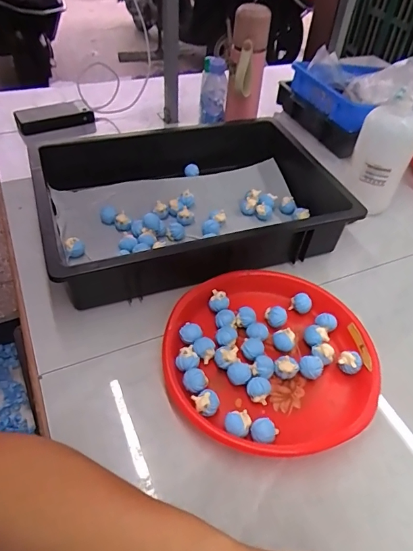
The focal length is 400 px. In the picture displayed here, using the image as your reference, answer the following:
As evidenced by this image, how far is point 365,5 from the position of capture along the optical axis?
2159mm

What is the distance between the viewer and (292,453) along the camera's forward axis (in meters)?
0.40

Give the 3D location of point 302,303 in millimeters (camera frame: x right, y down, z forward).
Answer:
(130, 38, 549)

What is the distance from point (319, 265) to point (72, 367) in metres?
0.39

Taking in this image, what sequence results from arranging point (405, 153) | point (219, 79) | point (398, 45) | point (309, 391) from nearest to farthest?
point (309, 391), point (405, 153), point (219, 79), point (398, 45)

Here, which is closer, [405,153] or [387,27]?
[405,153]

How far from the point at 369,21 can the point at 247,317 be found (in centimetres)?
233.9

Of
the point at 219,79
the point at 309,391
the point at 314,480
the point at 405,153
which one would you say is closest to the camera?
the point at 314,480

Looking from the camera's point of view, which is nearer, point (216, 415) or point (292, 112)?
point (216, 415)

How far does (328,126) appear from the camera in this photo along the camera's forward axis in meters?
0.86

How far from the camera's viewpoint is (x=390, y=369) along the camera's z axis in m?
0.51

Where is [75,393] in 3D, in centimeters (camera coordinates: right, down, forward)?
(-15.1, 13.6, 46.6)

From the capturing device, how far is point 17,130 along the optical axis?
814 mm

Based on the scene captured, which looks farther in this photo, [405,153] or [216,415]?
[405,153]

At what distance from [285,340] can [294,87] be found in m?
0.66

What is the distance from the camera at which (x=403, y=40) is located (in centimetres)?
207.8

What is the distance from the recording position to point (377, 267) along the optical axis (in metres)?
0.64

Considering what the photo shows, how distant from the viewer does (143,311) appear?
0.56 meters

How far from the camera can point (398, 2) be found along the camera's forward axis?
2050 mm

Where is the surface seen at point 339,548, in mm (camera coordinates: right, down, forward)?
(123, 252, 373)

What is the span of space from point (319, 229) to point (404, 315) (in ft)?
0.56

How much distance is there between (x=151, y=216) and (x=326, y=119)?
48.6 centimetres

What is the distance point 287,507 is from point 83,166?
57.1 cm
